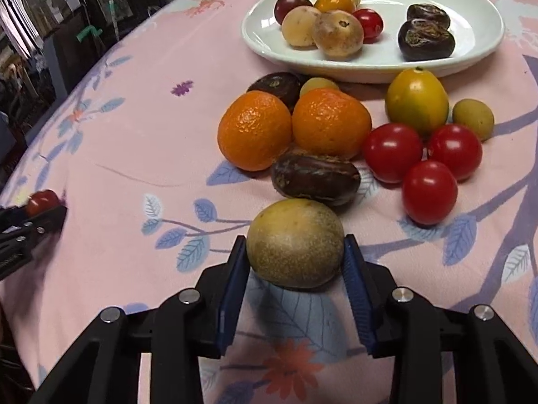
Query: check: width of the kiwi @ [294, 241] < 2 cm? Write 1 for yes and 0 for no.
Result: 0
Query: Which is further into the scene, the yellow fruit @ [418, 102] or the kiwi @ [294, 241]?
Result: My answer is the yellow fruit.
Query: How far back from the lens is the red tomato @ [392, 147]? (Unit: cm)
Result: 13.0 cm from the camera.
